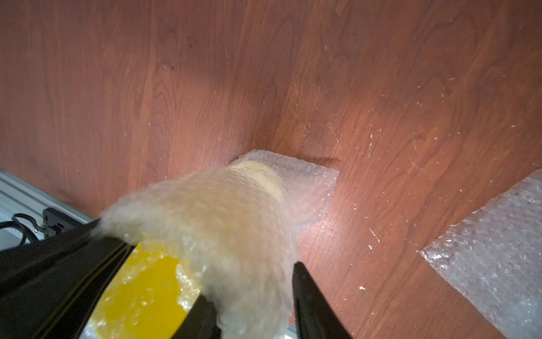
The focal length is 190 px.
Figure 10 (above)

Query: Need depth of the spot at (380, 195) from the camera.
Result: about 206 mm
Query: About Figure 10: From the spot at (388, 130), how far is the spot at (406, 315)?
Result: about 218 mm
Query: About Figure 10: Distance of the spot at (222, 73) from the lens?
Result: about 211 mm
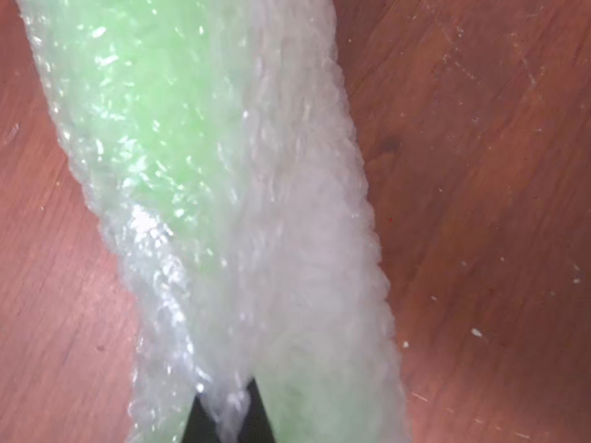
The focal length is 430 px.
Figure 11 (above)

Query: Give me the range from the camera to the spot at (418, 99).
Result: about 186 mm
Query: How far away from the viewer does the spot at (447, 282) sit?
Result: about 190 mm
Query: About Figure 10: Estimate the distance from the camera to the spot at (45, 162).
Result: about 309 mm
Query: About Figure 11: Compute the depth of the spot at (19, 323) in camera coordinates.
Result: about 189 mm
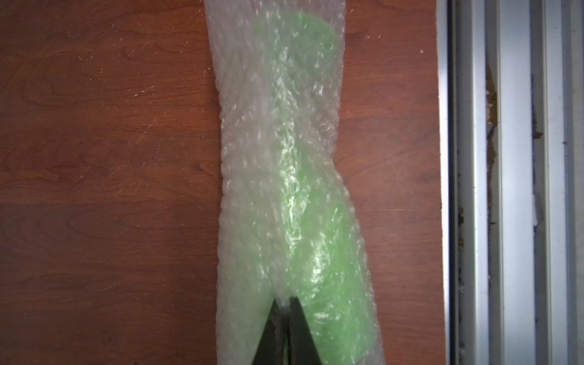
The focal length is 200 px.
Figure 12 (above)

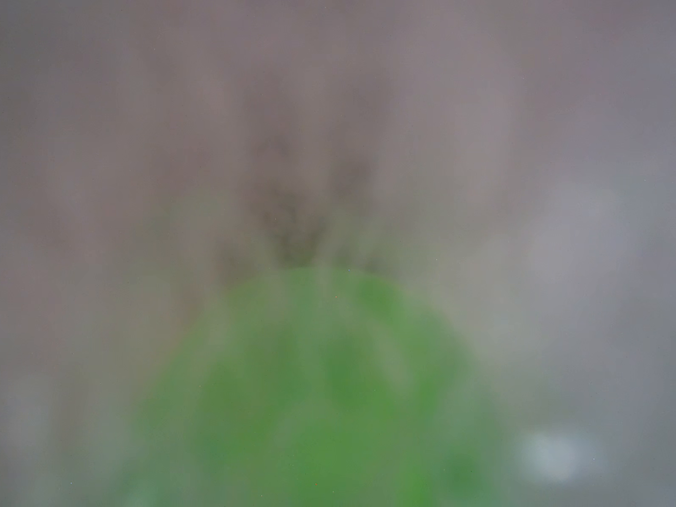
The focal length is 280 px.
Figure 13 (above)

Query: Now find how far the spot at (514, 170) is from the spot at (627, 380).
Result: about 91 mm
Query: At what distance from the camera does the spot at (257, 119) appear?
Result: about 90 mm
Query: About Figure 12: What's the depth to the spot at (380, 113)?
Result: about 163 mm
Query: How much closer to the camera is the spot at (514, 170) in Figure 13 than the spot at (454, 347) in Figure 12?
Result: 80 mm
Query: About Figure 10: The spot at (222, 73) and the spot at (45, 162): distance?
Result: about 338 mm
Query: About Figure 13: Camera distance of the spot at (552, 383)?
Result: about 114 mm
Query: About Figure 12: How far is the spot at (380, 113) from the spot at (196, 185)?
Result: about 166 mm
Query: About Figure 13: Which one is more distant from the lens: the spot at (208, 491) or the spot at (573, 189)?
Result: the spot at (573, 189)
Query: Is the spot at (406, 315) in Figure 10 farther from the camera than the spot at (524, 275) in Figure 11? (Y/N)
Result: Y
